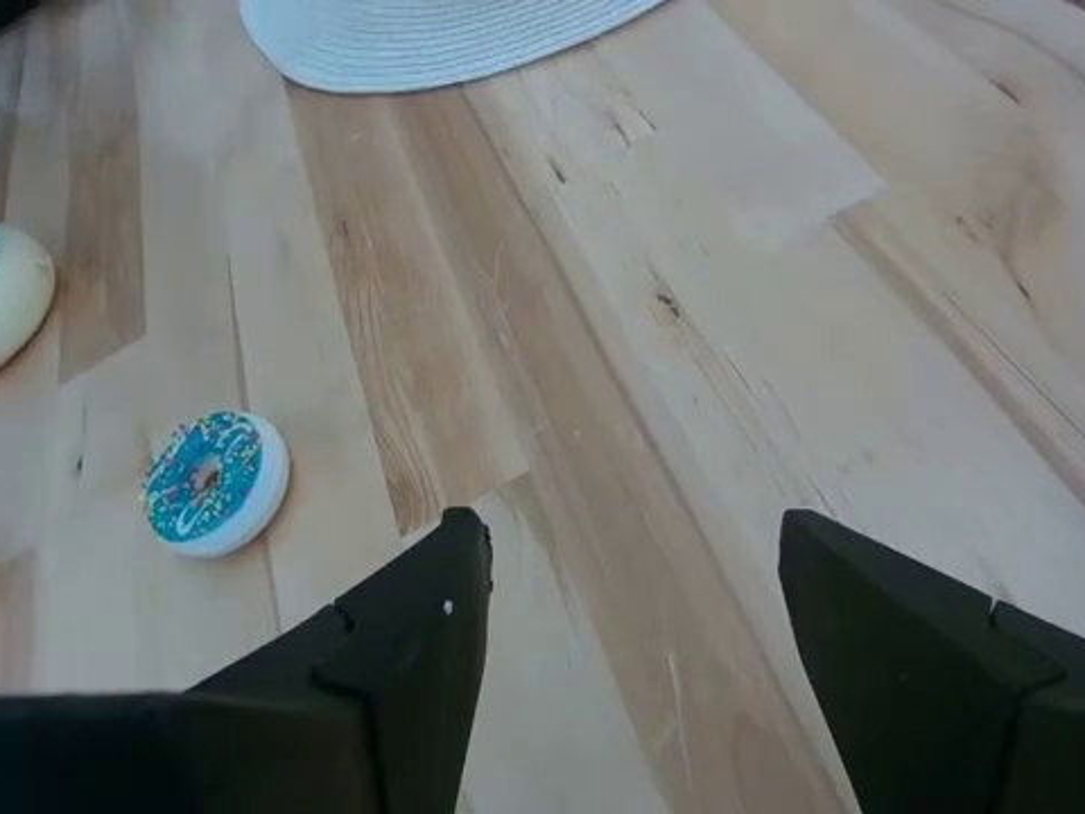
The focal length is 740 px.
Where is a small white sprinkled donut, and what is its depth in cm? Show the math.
Position in the image: (215, 485)
Edges: (161, 538), (272, 426)
Apparent size = √((272 − 161)² + (538 − 426)²) = 158 px
Actual size ≈ 4.7 cm
Distance from the camera = focal length × actual size ÷ apparent size = 740 × 4.7 ÷ 158 = 22.0 cm
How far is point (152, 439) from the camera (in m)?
0.272
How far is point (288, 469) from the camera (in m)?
0.236
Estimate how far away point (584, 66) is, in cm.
28.7
